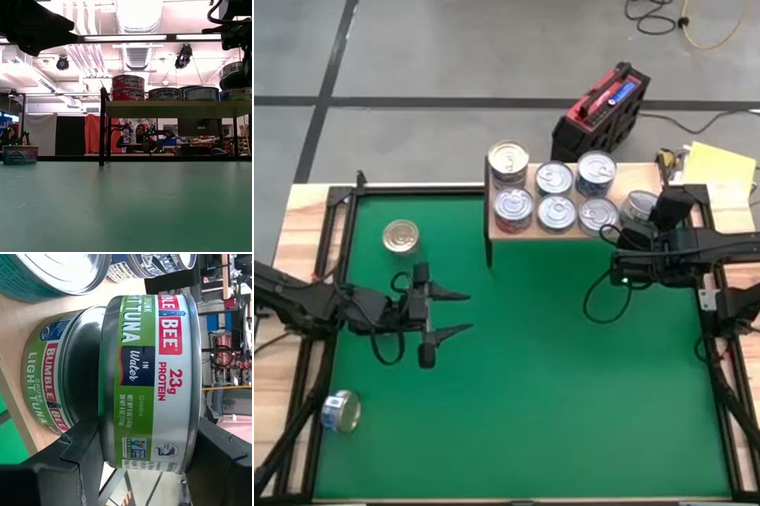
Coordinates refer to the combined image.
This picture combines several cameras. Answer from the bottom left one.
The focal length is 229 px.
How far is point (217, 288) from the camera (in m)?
2.400
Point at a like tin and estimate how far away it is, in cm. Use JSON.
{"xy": [57, 387], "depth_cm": 10.9}
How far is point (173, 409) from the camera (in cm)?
7.6
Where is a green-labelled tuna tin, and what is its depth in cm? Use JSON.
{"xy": [149, 380], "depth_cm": 7.5}
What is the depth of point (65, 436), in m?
0.073
